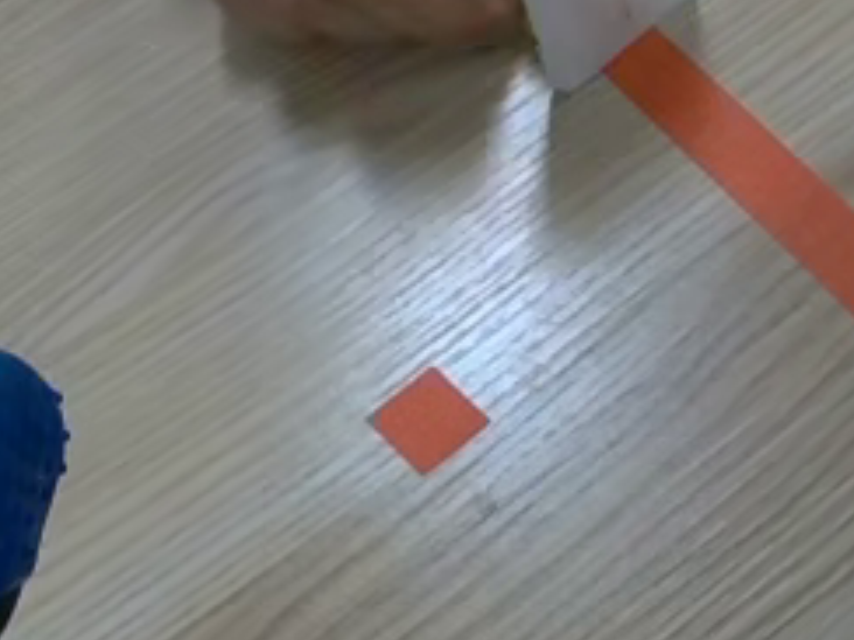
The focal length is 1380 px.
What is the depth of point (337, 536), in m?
0.302
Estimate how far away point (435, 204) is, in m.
0.337
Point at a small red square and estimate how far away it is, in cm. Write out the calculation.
Position in the image: (428, 421)
Edge pixels: (395, 450), (461, 392)
Apparent size = sqrt((461 - 395)^2 + (450 - 392)^2) = 88 px
True size ≈ 2.0 cm
Distance = focal length * true size / apparent size = 1380 * 2.0 / 88 = 31.4 cm
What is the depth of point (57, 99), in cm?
35.8
